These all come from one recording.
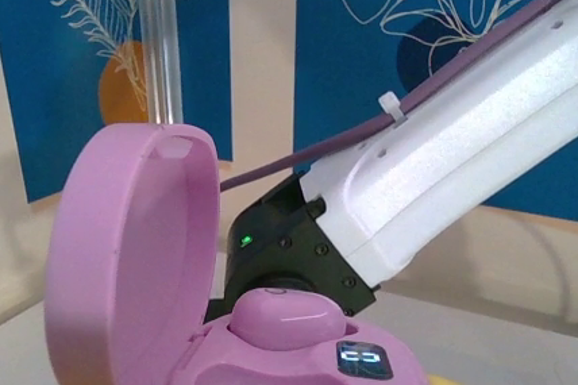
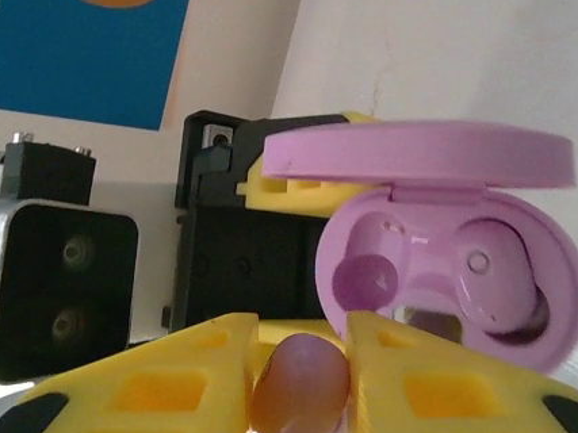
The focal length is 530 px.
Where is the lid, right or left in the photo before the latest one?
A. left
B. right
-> A. left
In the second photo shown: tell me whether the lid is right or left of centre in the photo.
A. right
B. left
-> A. right
